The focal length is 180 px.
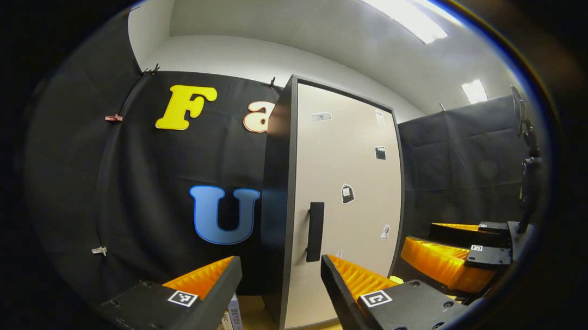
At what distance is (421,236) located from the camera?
2.928 feet

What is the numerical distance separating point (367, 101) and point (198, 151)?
73.0 centimetres

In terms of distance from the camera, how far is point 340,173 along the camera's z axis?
15.77 inches

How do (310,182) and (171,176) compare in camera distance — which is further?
(171,176)

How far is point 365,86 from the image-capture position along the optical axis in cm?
166.3

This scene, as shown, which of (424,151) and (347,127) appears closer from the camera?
(347,127)

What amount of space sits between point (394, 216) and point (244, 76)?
120.5cm

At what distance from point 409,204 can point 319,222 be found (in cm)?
113.0

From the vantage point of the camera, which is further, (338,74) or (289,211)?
(338,74)

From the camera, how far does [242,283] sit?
62.9 cm

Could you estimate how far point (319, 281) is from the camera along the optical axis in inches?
12.86

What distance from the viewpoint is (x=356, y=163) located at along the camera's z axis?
1.386 ft

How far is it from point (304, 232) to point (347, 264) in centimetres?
23.2

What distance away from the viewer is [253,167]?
31.91 inches

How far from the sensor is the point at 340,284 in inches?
3.42

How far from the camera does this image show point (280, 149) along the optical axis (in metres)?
0.449

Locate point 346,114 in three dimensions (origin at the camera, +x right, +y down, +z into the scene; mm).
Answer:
(146, -160, 452)

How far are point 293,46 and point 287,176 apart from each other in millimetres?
1777

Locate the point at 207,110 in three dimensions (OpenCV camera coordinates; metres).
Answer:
(-0.442, -0.328, 0.784)

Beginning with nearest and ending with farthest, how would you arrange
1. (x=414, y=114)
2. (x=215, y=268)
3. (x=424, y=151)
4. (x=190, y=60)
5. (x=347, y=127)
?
1. (x=215, y=268)
2. (x=347, y=127)
3. (x=190, y=60)
4. (x=424, y=151)
5. (x=414, y=114)

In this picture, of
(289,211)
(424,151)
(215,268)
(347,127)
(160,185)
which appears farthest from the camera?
(424,151)

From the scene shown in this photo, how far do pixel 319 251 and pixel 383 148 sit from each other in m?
0.366

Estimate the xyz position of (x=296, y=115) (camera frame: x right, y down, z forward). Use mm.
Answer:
(8, -134, 401)
